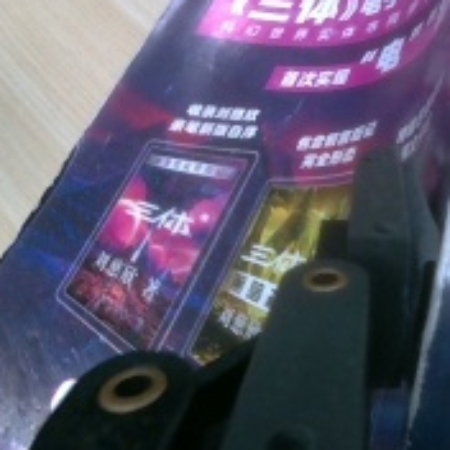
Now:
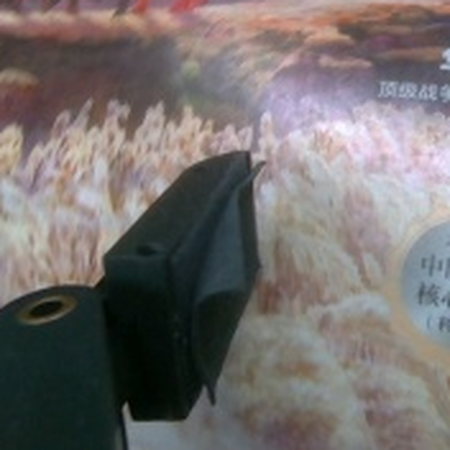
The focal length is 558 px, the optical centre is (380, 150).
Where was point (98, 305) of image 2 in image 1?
on the gripper
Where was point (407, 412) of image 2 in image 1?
out of view
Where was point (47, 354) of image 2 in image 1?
on the gripper
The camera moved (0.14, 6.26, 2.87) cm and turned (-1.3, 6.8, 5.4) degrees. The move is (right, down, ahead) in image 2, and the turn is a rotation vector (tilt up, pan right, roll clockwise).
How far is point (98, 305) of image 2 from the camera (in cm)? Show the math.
Same point in image 1: it moves with the camera, so can't triangulate
Depth ~ 6.1 cm
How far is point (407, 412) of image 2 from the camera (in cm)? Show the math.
Same point in image 1: out of view, so can't triangulate
Depth ~ 8.1 cm
